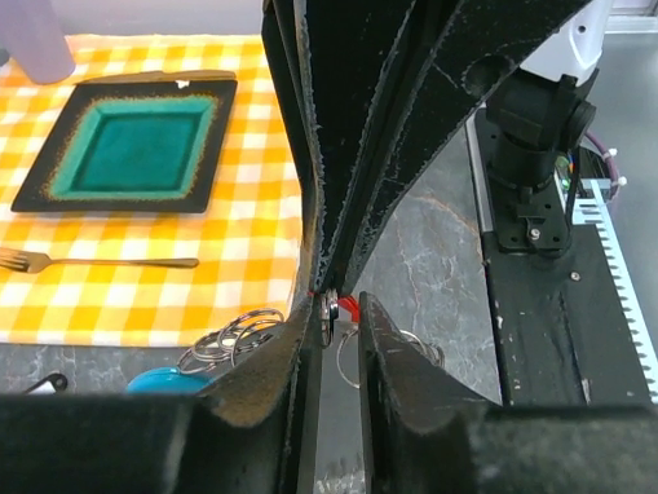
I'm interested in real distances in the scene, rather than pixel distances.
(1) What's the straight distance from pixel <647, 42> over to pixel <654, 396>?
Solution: 49.8 centimeters
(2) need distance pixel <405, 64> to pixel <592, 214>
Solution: 48.4 centimeters
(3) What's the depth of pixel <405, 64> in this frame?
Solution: 8.9 centimeters
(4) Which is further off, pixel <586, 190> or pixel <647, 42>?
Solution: Pixel <647, 42>
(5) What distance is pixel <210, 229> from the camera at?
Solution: 51.9 centimeters
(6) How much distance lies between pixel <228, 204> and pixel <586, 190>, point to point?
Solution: 37.6 centimeters
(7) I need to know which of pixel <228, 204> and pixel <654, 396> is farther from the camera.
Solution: Pixel <228, 204>
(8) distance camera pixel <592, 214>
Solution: 50.2 centimeters
